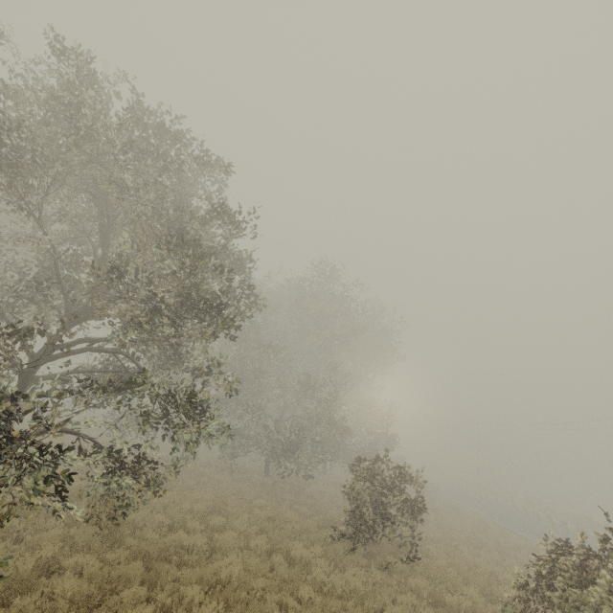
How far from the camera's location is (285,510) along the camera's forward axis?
1324 cm

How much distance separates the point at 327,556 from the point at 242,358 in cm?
1173

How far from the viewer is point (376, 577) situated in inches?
375

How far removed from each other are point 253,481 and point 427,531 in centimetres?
1041

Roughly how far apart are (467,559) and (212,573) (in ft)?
37.2

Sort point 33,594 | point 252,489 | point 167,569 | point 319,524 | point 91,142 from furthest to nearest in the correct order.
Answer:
point 252,489
point 319,524
point 167,569
point 91,142
point 33,594

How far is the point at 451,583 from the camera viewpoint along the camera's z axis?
971cm

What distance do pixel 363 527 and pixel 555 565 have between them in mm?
5704

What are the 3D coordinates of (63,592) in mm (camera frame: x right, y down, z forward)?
(-4441, 5229, 5605)

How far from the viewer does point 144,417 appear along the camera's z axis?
7066mm

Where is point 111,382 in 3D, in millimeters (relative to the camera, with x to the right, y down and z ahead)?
(-4514, 1763, 7098)

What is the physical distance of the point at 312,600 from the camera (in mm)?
7473

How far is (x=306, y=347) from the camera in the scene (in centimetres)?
2895

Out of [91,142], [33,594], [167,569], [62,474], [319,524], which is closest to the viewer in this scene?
[62,474]

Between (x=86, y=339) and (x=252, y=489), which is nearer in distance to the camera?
(x=86, y=339)

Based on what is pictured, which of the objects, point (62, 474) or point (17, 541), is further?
point (17, 541)

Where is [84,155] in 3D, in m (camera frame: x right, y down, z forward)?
(-5.97, -4.06, 8.26)

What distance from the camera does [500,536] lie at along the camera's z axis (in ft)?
66.4

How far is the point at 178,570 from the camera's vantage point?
25.7ft

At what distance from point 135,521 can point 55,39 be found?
43.9 ft

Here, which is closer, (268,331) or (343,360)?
(268,331)
